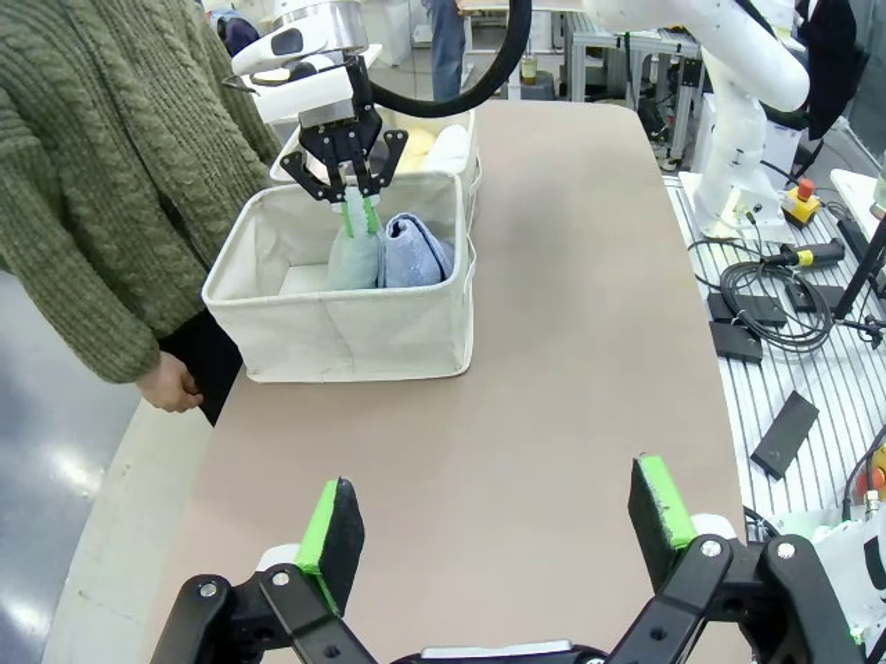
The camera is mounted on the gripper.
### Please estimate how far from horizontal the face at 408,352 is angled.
around 89°

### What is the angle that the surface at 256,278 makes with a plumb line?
around 4°

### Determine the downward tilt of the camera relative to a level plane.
around 49°

